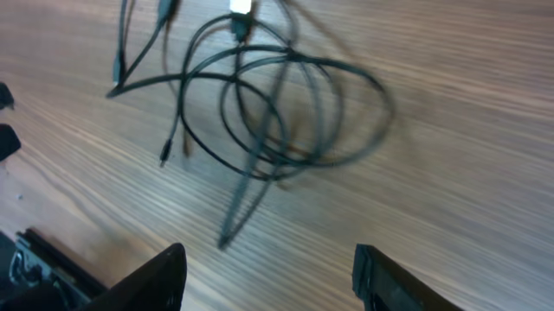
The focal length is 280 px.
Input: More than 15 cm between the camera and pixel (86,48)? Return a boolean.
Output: True
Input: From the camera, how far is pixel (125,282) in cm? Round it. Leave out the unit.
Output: 7
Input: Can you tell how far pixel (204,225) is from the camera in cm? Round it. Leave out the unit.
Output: 29
